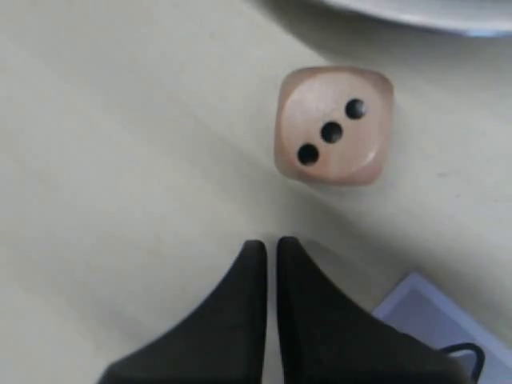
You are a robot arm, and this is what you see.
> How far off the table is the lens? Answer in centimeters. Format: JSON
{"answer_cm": 13.3}
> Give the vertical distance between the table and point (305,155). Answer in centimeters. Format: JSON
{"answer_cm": 2.7}
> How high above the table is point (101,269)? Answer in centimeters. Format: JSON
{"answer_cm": 0.0}
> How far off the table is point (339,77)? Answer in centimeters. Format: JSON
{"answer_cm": 2.8}
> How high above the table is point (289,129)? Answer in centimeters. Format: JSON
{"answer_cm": 2.8}
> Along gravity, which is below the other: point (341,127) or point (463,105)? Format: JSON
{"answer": "point (463,105)"}
